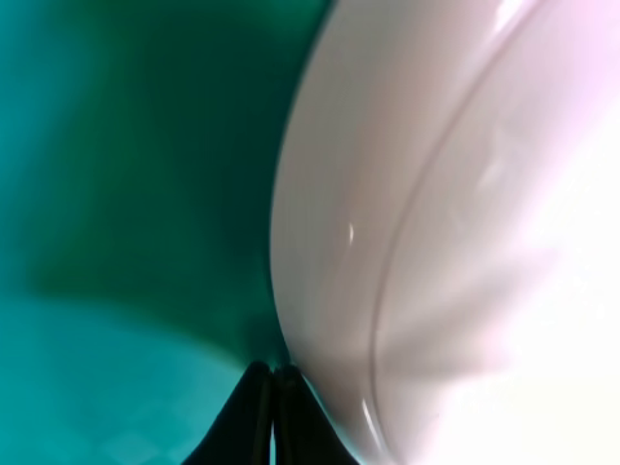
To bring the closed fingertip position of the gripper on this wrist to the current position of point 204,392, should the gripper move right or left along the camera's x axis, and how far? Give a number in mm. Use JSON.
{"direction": "left", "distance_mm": 18}

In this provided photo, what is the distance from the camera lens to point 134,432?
0.356ft

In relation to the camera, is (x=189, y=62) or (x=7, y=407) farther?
(x=7, y=407)

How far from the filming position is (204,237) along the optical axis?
0.292 ft

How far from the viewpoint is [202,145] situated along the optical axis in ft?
0.269

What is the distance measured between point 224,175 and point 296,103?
0.020m

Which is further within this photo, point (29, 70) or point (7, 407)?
point (7, 407)

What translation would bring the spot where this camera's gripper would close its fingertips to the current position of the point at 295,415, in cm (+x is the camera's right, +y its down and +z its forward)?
(0.7, -0.4, -2.6)

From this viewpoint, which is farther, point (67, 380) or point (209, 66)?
point (67, 380)

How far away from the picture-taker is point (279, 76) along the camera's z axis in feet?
0.269

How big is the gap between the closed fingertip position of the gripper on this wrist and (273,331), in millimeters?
12

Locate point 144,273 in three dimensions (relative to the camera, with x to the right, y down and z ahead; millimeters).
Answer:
(-37, 9, 91)

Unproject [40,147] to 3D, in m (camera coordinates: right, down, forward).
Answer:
(-0.053, -0.017, 0.078)

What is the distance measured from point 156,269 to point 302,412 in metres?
0.045

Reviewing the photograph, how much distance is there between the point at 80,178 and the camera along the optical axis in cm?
8.1

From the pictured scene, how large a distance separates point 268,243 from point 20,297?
2.31 inches

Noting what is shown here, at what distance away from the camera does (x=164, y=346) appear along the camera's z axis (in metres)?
0.098

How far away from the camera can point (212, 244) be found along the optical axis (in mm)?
90

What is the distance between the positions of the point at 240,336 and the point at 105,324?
3.2 cm

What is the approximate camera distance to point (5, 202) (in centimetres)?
8.1

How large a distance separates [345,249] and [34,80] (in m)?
0.071

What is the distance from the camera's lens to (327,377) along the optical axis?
0.102 metres

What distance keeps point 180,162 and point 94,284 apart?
35 millimetres

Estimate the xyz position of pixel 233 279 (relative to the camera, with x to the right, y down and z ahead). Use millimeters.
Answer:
(-17, 11, 93)
